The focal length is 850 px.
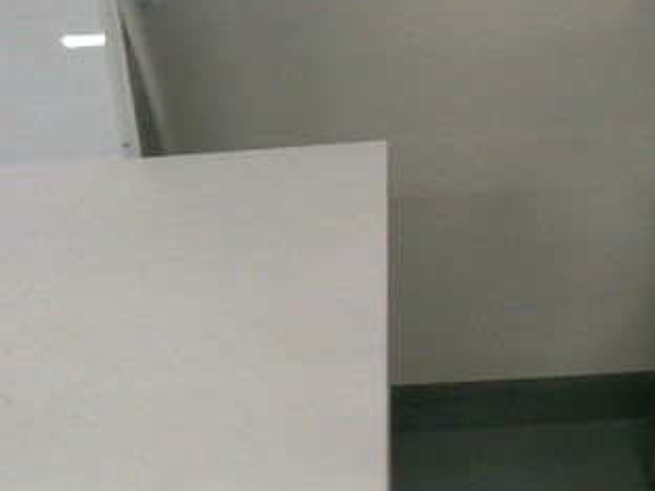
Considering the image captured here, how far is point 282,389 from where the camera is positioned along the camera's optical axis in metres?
0.563

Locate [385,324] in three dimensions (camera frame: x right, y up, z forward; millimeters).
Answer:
(42, -57, 605)

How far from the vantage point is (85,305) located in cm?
67.6

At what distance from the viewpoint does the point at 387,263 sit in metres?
0.672

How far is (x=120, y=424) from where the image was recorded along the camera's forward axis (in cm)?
55.4

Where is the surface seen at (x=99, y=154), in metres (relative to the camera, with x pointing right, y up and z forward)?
(-0.220, 0.086, 0.896)

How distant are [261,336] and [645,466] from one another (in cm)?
97.5

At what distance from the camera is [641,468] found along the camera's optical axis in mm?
1335

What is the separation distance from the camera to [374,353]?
0.581m

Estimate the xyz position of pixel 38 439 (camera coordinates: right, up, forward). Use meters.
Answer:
(-0.180, -0.124, 0.553)

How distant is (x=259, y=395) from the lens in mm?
560

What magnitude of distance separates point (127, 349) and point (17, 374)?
73 millimetres

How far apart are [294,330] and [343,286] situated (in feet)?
0.195

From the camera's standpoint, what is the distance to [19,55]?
2.906 ft

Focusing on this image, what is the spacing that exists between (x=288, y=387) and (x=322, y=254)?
0.158 m

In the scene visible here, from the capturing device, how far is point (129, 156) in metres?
0.892
